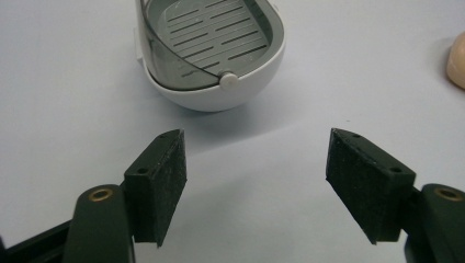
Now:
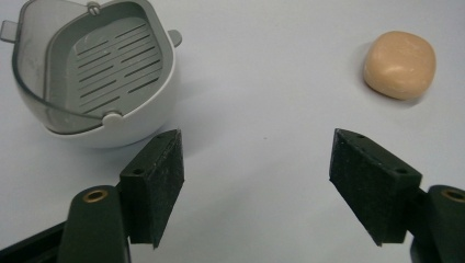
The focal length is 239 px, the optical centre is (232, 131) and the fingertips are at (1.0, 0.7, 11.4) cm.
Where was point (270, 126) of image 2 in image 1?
[351, 110]
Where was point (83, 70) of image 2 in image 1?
[177, 35]
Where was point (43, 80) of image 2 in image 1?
[147, 36]
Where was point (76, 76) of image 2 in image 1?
[169, 40]
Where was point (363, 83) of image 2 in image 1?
[445, 78]
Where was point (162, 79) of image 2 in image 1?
[274, 48]
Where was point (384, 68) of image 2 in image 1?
out of view
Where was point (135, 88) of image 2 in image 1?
[235, 55]
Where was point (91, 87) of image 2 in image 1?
[187, 51]
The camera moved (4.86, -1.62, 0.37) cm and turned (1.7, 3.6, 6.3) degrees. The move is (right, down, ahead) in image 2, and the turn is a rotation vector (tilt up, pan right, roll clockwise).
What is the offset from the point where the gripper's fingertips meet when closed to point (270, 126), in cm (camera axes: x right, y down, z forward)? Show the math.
In image 1: (351, 110)
Lens distortion: small
Without the rotation = (351, 110) rotated by (-1.7, -3.6, -6.3) degrees = (330, 106)
Disparity in x = 330 - 270 = 60 px
Pixels from centre = 330 - 232 = 98 px
Depth = (focal length * move right - pixels from centre * move ahead) / disparity = (239 * 4.86 - 98 * 0.37) / 60 = (1161.54 - 36.26) / 60 = 1125.28 / 60 = 18.8 cm
Right of the camera = (x - centre x) * depth / focal length = (270 - 232) * 18.8 / 239 = 3.0 cm
Down from the camera = (y - centre y) * depth / focal length = (126 - 131) * 18.8 / 239 = -0.4 cm
From the fingertips = (right, down, depth) - fingertips = (3.0, -0.4, 18.8) - (1.0, 0.7, 11.4) = (2.0, -1.1, 7.4) cm
Between the fingers? no
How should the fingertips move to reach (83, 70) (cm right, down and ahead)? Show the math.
In image 1: (177, 35)
Lens distortion: small
Without the rotation = (177, 35) rotated by (-1.7, -3.6, -6.3) degrees = (152, 49)
Disparity in x = 152 - 83 = 69 px
Pixels from centre = 152 - 232 = -80 px
Depth = (focal length * move right - pixels from centre * move ahead) / disparity = (239 * 4.86 - (-80) * 0.37) / 69 = (1161.54 - (-29.6)) / 69 = 1191.14 / 69 = 17.3 cm
Right of the camera = (x - centre x) * depth / focal length = (83 - 232) * 17.3 / 239 = -10.8 cm
Down from the camera = (y - centre y) * depth / focal length = (70 - 131) * 17.3 / 239 = -4.4 cm
From the fingertips = (right, down, depth) - fingertips = (-10.8, -4.4, 17.3) - (1.0, 0.7, 11.4) = (-11.8, -5.1, 5.9) cm
Between the fingers? no
